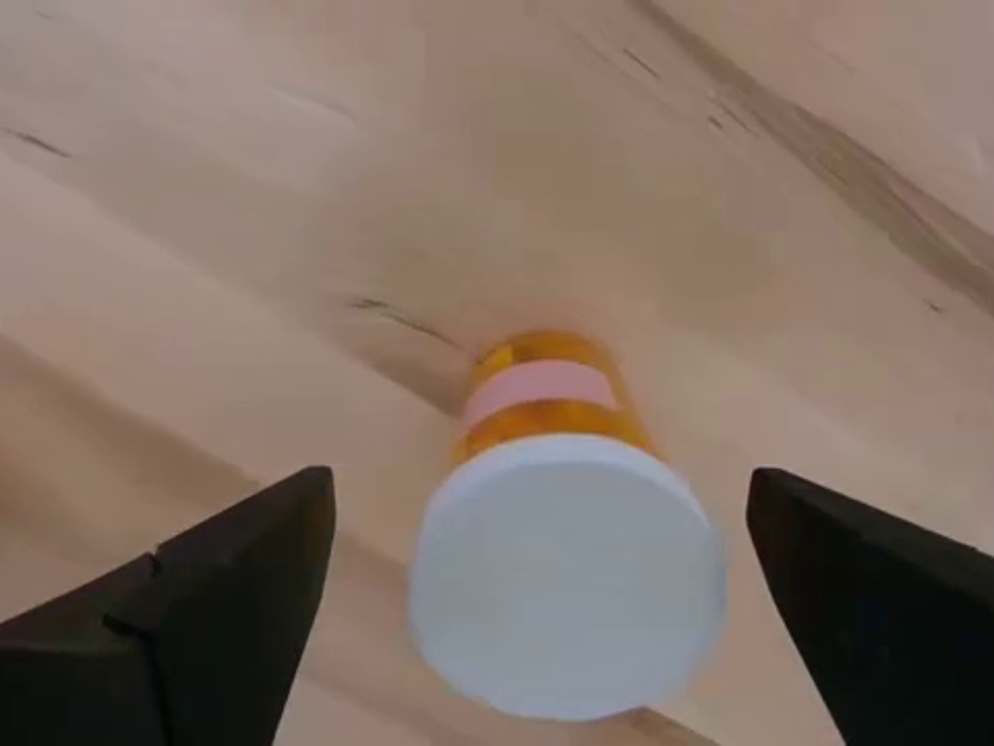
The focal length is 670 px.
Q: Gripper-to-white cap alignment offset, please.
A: 0.0 centimeters to the right and 0.5 centimeters down should do it.
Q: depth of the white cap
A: It's roughly 9.1 centimeters from the lens.
